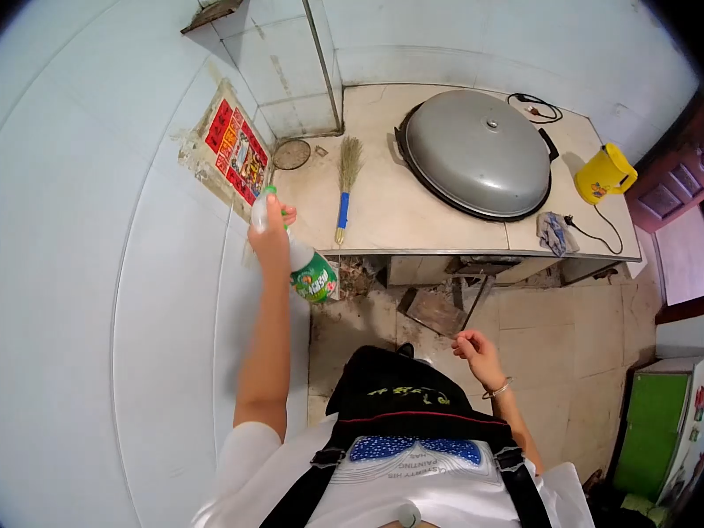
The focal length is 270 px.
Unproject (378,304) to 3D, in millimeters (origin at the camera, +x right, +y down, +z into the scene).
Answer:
(144, 218, 1451)

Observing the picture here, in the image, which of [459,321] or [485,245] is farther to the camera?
[459,321]

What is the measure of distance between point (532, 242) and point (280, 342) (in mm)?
815

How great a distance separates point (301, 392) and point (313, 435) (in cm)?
121.1

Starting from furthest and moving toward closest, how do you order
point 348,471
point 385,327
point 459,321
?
point 385,327, point 459,321, point 348,471

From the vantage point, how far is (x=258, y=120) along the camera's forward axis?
800mm

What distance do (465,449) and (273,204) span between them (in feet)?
1.295

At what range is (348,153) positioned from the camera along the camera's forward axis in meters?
0.887

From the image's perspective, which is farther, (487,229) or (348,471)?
(487,229)

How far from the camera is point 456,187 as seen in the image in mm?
746

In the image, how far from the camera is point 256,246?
38.3cm

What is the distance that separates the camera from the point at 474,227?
30.13 inches

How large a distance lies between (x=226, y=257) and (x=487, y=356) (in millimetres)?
630

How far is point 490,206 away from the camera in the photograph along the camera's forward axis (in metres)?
0.731

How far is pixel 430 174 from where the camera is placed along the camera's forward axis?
0.806 m

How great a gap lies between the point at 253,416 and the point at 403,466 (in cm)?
21.1

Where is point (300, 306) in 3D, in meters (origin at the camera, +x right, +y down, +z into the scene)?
(-0.286, 0.236, 1.480)

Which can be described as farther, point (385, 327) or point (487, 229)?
point (385, 327)

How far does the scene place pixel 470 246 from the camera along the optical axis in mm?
769

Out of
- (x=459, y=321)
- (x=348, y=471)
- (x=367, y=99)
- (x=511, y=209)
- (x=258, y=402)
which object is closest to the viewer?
(x=348, y=471)

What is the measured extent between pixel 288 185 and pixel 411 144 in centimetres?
44.9

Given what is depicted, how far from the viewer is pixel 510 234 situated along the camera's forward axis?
760 millimetres

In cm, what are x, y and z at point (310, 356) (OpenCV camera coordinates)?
(-22.2, 50.1, 140.4)
